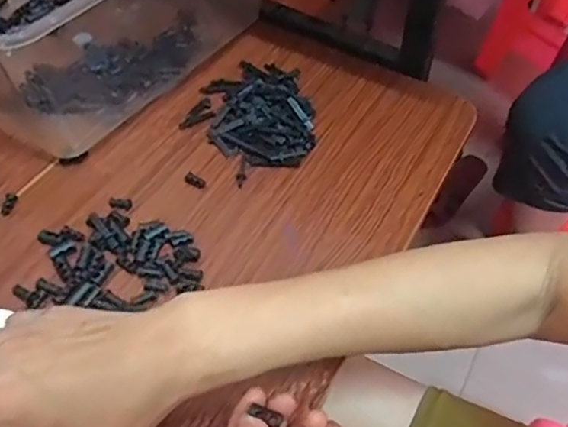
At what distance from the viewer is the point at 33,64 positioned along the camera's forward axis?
56.4 cm

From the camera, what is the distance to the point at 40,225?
46.0 centimetres

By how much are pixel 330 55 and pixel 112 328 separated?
376mm

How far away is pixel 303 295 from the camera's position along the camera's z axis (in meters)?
0.320

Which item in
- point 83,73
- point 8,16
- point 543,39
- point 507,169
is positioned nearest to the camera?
point 83,73

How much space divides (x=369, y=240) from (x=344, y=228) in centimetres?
2.2

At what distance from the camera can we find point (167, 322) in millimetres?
305

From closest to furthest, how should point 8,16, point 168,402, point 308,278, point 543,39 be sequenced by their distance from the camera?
point 168,402
point 308,278
point 8,16
point 543,39

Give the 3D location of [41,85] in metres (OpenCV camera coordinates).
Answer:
(-0.206, -0.110, 0.534)

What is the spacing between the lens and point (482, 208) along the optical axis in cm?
105.5

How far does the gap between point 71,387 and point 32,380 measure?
0.057 ft

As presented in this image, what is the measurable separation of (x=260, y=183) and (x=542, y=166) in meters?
0.351

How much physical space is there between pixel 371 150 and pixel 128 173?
0.204 m

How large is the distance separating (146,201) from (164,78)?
5.36 inches

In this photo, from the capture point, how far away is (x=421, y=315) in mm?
326

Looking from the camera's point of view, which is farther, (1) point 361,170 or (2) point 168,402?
(1) point 361,170

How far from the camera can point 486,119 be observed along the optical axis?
49.91 inches

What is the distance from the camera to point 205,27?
0.599m

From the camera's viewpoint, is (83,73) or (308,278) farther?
(83,73)

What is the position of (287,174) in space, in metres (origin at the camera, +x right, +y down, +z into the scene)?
(0.005, -0.033, 0.493)

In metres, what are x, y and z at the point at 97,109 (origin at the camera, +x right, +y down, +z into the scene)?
(-0.157, -0.089, 0.524)

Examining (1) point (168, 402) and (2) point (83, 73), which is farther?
(2) point (83, 73)

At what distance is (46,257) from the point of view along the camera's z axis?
443 mm
